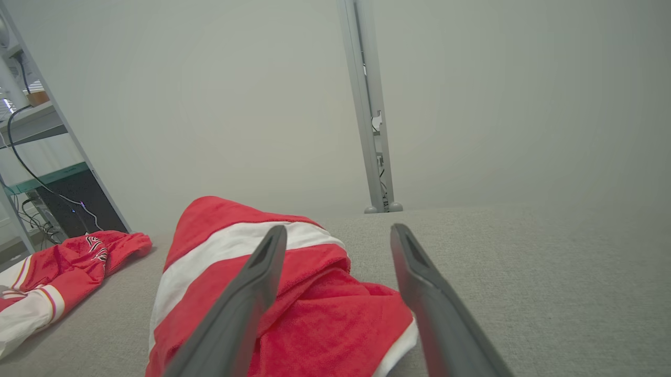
what depth is the garment near column 325, row 314 at
If it isn't there, say "absent".
172 millimetres.
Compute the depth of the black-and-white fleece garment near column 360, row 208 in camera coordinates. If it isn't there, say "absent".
absent
How far apart are the spot at column 369, row 26 and the spot at column 142, row 148 in real space, point to point?
777 millimetres.
